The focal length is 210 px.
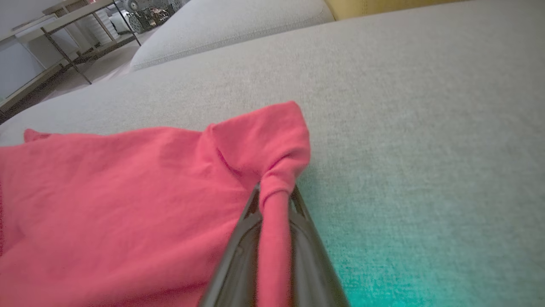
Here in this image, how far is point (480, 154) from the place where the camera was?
10.5 centimetres

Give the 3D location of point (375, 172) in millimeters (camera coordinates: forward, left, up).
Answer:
(112, -55, -1)

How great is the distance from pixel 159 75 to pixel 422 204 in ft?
1.058

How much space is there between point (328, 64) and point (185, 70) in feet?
0.594

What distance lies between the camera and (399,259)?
0.288 feet

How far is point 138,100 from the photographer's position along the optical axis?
0.234 m

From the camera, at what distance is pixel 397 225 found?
9.5 centimetres

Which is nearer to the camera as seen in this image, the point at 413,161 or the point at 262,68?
the point at 413,161

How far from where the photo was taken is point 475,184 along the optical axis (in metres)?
0.097

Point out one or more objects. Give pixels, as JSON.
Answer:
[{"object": "garment", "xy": [127, 192]}]

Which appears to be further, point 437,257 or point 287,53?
point 287,53

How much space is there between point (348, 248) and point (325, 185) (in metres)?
0.034

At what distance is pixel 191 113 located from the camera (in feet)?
0.609

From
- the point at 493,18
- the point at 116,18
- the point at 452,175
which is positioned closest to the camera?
the point at 452,175

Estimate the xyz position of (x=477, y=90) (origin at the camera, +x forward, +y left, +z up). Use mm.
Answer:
(133, -135, 53)

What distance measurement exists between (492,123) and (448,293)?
10.2 centimetres

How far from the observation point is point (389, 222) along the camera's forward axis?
97 millimetres

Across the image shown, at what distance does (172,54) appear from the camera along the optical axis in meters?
0.503
